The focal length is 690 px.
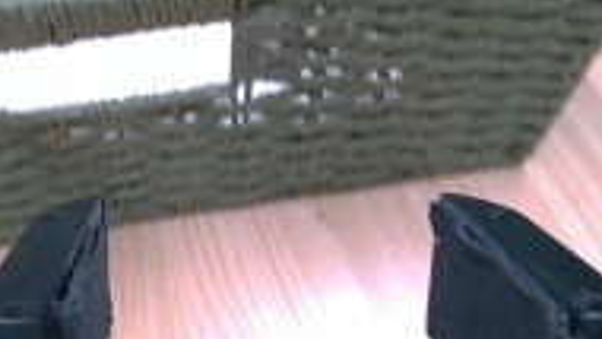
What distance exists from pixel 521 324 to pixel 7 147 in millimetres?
200

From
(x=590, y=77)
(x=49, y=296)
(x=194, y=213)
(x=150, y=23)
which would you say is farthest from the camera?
(x=590, y=77)

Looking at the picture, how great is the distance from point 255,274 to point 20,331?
0.22 m

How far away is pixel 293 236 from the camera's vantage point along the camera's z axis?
297 millimetres

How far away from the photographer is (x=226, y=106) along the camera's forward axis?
0.824 feet

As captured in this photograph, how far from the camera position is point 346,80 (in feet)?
0.85

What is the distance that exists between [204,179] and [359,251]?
7.4 centimetres

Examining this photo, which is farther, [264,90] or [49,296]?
[264,90]

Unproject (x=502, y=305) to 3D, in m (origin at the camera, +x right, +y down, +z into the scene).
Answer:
(0.023, 0.016, 0.084)

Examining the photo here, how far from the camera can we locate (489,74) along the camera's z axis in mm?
282

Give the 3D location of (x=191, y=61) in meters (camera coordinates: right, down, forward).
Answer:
(-0.056, -0.054, 0.347)

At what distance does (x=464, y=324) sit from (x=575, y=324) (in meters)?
0.02

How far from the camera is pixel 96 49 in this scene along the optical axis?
34.3 cm

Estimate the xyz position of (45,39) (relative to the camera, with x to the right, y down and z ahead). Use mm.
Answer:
(-77, -39, 201)

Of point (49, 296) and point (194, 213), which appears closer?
point (49, 296)

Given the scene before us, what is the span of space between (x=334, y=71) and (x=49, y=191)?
11.7cm

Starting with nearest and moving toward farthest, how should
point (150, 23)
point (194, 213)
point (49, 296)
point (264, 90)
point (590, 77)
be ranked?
point (49, 296), point (150, 23), point (264, 90), point (194, 213), point (590, 77)

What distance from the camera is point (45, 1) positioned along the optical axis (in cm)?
19.4

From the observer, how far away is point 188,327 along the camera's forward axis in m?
0.26

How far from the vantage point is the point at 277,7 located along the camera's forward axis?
22.2 centimetres

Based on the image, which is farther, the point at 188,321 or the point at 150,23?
the point at 188,321

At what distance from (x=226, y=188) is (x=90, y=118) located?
0.07 metres

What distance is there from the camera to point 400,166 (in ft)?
1.03
